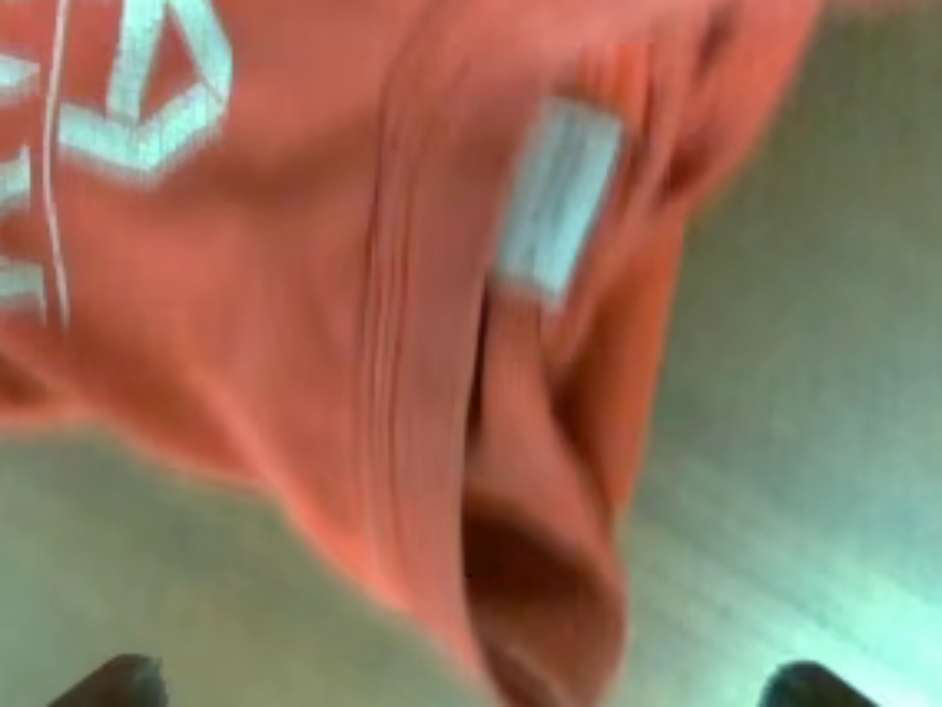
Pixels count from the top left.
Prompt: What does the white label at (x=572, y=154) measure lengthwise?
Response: 33 millimetres

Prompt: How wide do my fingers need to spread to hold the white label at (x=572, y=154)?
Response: 14 millimetres

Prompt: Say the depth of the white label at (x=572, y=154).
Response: 182 millimetres

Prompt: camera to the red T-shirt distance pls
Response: 186 millimetres

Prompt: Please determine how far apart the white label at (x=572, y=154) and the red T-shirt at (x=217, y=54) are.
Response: 64 millimetres

